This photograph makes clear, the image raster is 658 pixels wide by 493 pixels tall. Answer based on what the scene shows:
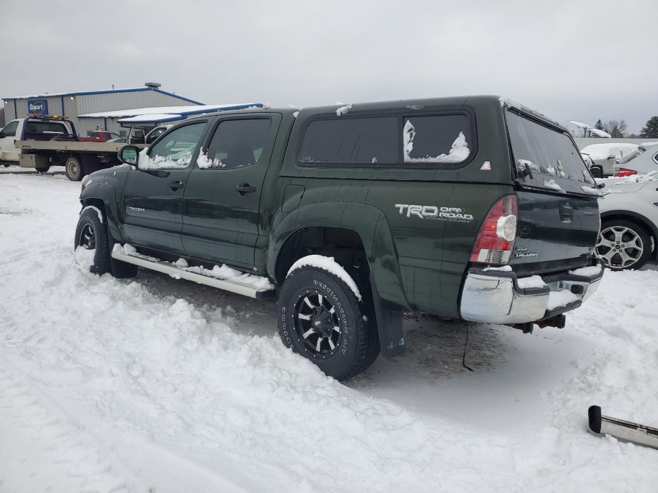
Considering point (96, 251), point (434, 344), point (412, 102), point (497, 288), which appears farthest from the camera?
point (96, 251)

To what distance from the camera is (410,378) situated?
145 inches

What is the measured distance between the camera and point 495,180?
2.72m

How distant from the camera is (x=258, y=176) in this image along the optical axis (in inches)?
153

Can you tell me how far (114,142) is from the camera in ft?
46.7

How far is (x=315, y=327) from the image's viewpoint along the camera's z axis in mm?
3449

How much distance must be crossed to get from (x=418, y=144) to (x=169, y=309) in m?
2.73

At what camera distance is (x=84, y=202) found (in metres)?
5.80

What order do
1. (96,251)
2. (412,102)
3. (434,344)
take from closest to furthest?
(412,102) → (434,344) → (96,251)

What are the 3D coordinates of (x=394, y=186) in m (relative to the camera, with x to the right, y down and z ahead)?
(0.42, -0.39, 3.10)

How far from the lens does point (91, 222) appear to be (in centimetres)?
552

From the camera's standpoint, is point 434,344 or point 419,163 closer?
point 419,163

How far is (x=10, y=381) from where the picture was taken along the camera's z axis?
3014 millimetres

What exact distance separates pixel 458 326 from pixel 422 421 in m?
1.95

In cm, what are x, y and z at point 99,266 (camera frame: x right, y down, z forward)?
(-259, 23, 541)

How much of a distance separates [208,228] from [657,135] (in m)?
53.5

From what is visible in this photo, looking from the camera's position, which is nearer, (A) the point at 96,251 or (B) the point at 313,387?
(B) the point at 313,387

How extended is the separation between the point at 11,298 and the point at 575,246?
4975mm

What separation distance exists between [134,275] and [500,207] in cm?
439

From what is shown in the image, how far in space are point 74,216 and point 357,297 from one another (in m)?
7.70

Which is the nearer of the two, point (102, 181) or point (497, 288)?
point (497, 288)

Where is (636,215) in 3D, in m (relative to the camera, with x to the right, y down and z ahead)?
(4.11, -0.42, 6.40)

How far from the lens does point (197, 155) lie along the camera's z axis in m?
4.48
